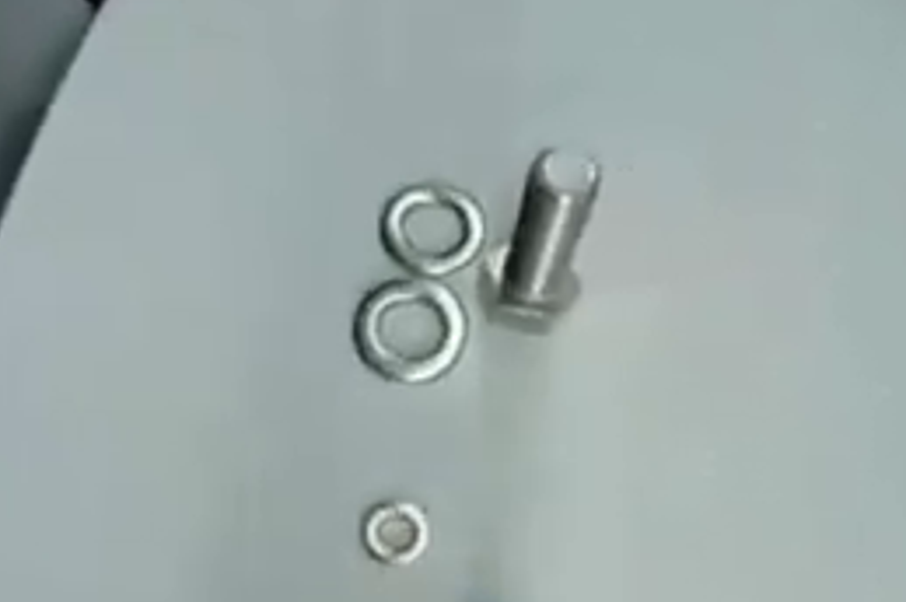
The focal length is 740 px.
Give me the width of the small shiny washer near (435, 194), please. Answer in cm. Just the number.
3.5

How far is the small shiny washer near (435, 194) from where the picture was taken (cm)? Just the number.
26.1

